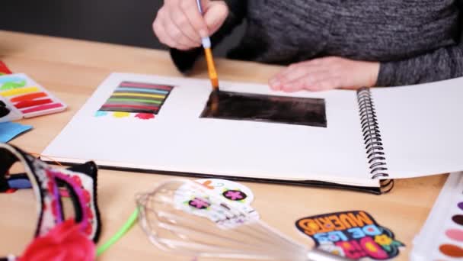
Input: Pick the larger object: the white sketchbook page at (217, 137) or the black painted rectangle.
Output: the white sketchbook page
Input: What's the distance from my viewpoint to the white sketchbook page at (217, 137)?
Output: around 0.907 m
Input: Find the true width of the metal spiral binding.
Output: around 0.018 m
